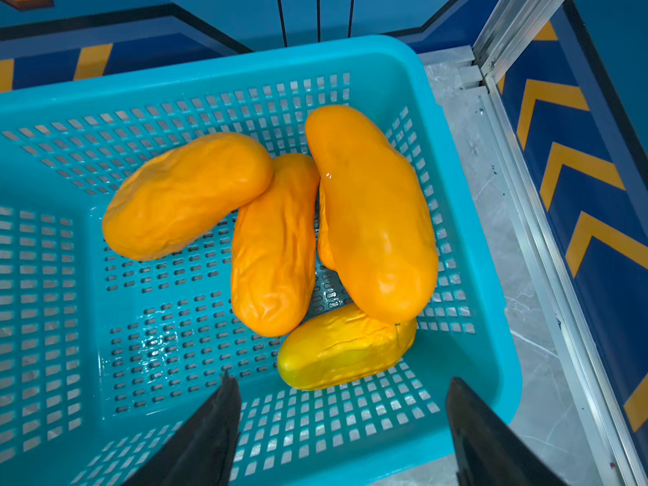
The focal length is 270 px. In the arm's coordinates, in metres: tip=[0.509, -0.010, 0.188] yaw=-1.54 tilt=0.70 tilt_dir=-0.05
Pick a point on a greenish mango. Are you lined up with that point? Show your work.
Greenish mango: pixel (346, 350)
Going straight down, the gripper lands at: (335, 347)
Offset right in the picture: about 0.009 m
Offset up in the picture: about -0.002 m
Picture right, in the arm's axes = (cos(yaw), sin(yaw)) = (cos(-1.54), sin(-1.54)) = (0.031, -1.000)
Picture up, in the arm's axes = (-sin(yaw), cos(yaw)) = (1.000, 0.031)
Move = offset right * picture right + offset up * picture up = 0.009 * (0.031, -1.000) + (-0.002) * (1.000, 0.031) = (-0.002, -0.009) m
New position = tip + move = (0.509, -0.010) + (-0.002, -0.009) = (0.507, -0.019) m
Distance to move = sqrt((-0.002)^2 + (-0.009)^2) = 0.009 m
Lined up (within 0.02 m)? 0.009 < 0.02, so yes
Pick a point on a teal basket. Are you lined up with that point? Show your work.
Teal basket: pixel (39, 236)
Going straight down, the gripper lands at: (335, 347)
Offset right in the picture: about -0.239 m
Offset up in the picture: about 0.078 m
Picture right, in the arm's axes = (cos(yaw), sin(yaw)) = (cos(-1.54), sin(-1.54)) = (0.031, -1.000)
Picture up, in the arm's axes = (-sin(yaw), cos(yaw)) = (1.000, 0.031)
Move = offset right * picture right + offset up * picture up = -0.239 * (0.031, -1.000) + 0.078 * (1.000, 0.031) = (0.071, 0.241) m
New position = tip + move = (0.509, -0.010) + (0.071, 0.241) = (0.580, 0.231) m
Distance to move = sqrt(0.071^2 + 0.241^2) = 0.251 m
Lined up (within 0.02 m)? 0.251 >= 0.02, so no
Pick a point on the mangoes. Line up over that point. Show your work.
Mangoes: pixel (275, 244)
Going straight down, the gripper lands at: (335, 347)
Offset right in the picture: about -0.047 m
Offset up in the picture: about 0.071 m
Picture right, in the arm's axes = (cos(yaw), sin(yaw)) = (cos(-1.54), sin(-1.54)) = (0.031, -1.000)
Picture up, in the arm's axes = (-sin(yaw), cos(yaw)) = (1.000, 0.031)
Move = offset right * picture right + offset up * picture up = -0.047 * (0.031, -1.000) + 0.071 * (1.000, 0.031) = (0.070, 0.049) m
New position = tip + move = (0.509, -0.010) + (0.070, 0.049) = (0.579, 0.039) m
Distance to move = sqrt(0.070^2 + 0.049^2) = 0.085 m
Already lined up (within 0.02 m)? 0.085 >= 0.02, so no
